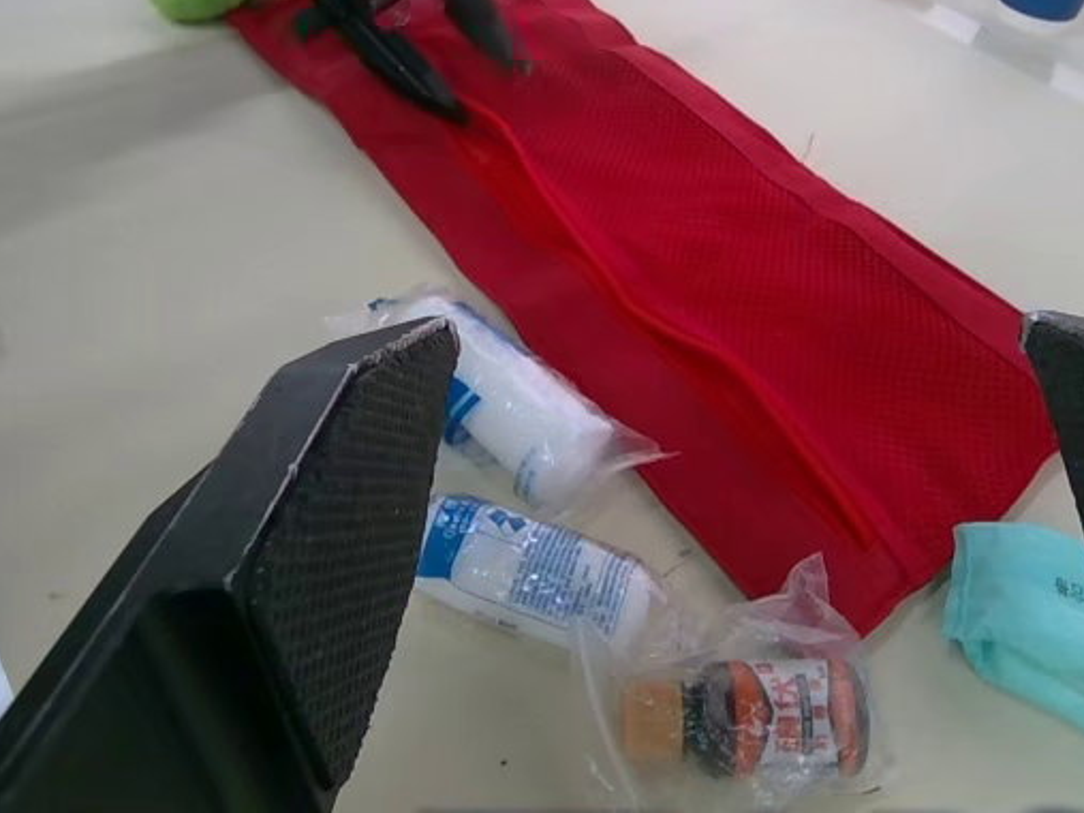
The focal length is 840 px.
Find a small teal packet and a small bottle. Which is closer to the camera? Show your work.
Small teal packet: pixel (1031, 619), depth: about 24.1 cm
Small bottle: pixel (747, 717), depth: about 21.3 cm
Comparison: 21.3 < 24.1
Closer to the camera: small bottle
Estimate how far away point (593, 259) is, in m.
0.335
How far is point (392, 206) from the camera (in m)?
0.359
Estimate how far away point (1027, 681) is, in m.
0.239
